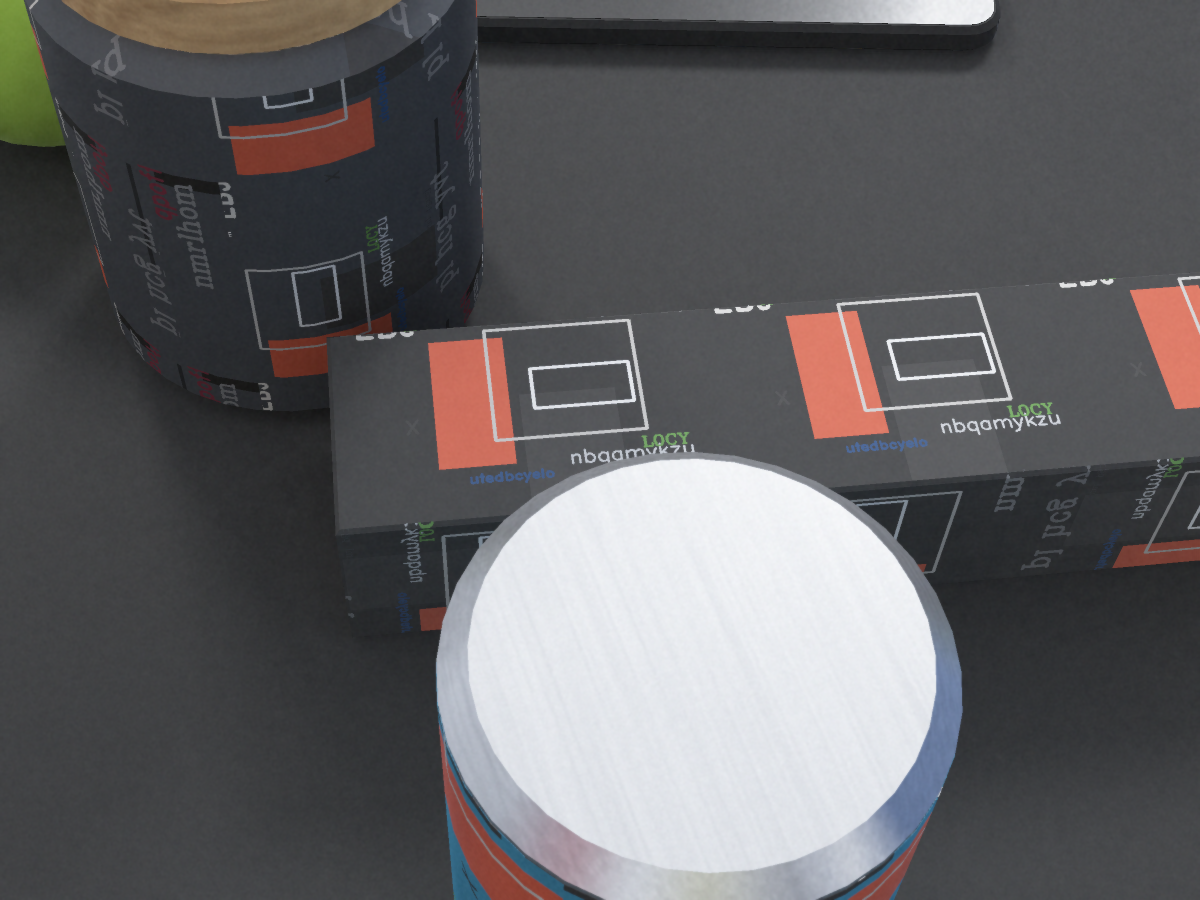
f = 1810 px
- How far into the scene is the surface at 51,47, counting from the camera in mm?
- 324 mm
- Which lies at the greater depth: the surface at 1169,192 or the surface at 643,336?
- the surface at 1169,192
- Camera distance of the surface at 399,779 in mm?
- 345 mm
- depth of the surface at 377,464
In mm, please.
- 340 mm
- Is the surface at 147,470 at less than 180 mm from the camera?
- nope
